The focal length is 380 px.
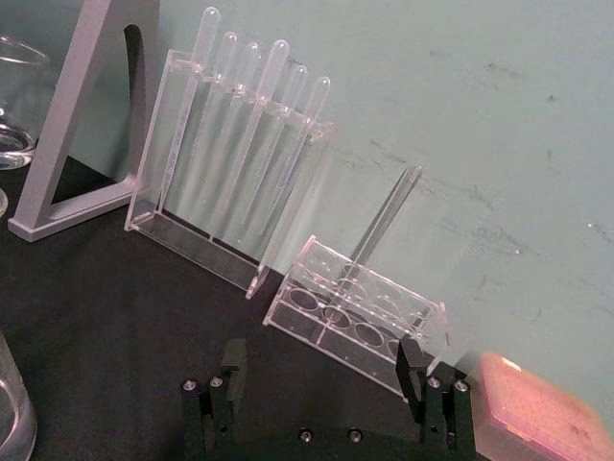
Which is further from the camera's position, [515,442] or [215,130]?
[215,130]

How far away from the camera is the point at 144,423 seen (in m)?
0.237

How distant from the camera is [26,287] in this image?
11.21 inches

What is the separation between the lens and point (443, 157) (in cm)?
35.8

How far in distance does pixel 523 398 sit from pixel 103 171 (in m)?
0.524

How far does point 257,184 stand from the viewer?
0.419 m

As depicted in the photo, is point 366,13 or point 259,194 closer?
point 366,13

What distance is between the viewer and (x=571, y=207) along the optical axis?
0.342m

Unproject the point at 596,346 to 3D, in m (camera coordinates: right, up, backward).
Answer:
(0.295, -0.117, -0.378)

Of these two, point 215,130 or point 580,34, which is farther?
point 215,130

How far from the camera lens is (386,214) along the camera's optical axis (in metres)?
0.392

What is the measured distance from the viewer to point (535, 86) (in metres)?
0.319

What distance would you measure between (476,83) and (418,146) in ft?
0.235

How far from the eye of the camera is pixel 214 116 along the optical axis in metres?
0.403

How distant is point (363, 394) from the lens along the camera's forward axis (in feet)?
1.106

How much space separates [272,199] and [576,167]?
29.0cm

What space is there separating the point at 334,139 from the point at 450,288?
19.8 cm

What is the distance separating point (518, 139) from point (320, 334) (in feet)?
0.845

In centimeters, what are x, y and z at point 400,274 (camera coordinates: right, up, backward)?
(10.4, -4.7, -40.9)

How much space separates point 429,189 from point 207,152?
0.241m

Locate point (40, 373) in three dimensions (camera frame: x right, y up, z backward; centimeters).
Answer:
(-16.6, -9.0, -23.6)
